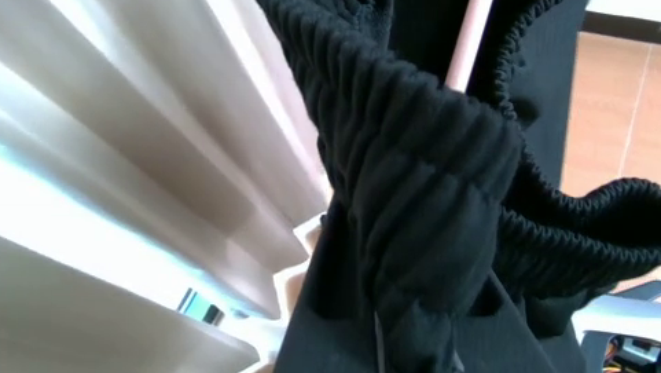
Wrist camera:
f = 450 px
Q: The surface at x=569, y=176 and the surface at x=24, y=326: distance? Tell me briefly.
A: About 136cm apart.
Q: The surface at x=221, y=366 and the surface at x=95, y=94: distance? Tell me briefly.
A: About 81cm apart.
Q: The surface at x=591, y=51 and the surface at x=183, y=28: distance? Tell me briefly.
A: About 137cm apart.
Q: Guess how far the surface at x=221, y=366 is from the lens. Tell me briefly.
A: It's 121cm away.
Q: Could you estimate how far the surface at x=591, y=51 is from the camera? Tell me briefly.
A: About 150cm.
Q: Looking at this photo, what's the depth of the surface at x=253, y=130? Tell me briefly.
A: Its depth is about 102cm.
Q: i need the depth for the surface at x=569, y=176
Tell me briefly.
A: Depth: 130cm.
